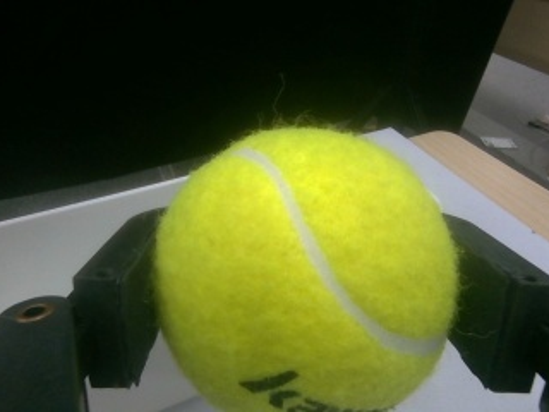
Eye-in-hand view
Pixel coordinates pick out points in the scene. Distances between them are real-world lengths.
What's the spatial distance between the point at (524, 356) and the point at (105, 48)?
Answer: 105.1 centimetres
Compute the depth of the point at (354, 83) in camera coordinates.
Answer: 132.7 centimetres
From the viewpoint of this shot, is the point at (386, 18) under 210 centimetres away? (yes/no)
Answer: yes
